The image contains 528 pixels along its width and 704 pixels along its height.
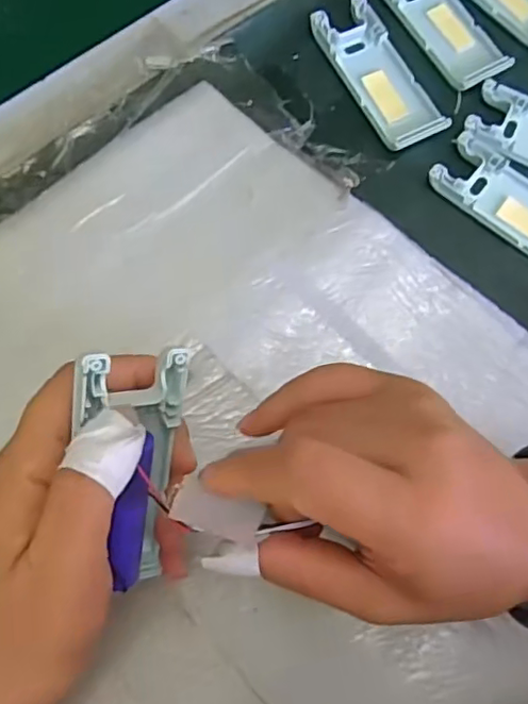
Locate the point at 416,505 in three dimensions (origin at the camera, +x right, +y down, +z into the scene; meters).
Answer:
(0.044, 0.044, 0.182)

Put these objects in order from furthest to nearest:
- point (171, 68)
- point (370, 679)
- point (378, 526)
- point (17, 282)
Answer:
point (171, 68)
point (17, 282)
point (370, 679)
point (378, 526)

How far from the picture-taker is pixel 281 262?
33.9cm

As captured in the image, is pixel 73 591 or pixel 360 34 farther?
pixel 360 34

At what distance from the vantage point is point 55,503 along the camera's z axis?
19.4 centimetres

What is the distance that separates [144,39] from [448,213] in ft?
0.695

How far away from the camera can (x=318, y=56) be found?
1.284ft

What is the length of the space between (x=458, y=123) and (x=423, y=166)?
0.114 feet

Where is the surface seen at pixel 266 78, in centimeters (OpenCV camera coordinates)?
(0.2, -16.8, 38.5)

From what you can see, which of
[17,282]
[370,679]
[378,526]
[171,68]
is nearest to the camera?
[378,526]

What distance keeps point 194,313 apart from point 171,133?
0.366 ft

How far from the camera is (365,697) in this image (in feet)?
0.919

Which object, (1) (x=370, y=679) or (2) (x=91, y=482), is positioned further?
(1) (x=370, y=679)

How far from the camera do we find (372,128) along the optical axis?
1.233ft

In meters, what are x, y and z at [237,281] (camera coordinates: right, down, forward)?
(-0.014, -0.038, 0.337)

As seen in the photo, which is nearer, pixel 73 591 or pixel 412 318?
pixel 73 591

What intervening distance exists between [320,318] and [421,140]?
0.424ft

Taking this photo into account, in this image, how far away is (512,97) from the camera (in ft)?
1.251

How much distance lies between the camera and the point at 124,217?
0.343 m

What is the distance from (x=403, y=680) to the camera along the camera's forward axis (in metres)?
0.285

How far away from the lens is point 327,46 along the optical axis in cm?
38.7

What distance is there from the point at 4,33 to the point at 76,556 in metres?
1.142

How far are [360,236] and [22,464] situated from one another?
0.212 meters
